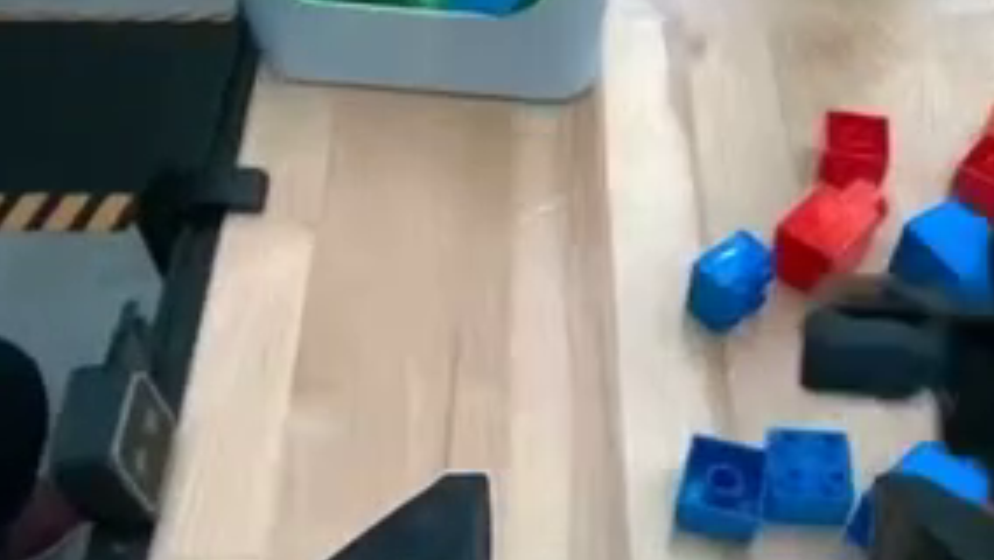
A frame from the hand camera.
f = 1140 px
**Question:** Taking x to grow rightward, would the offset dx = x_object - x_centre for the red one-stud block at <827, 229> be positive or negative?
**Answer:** positive

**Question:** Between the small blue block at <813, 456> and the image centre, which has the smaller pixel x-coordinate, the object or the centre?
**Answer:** the centre

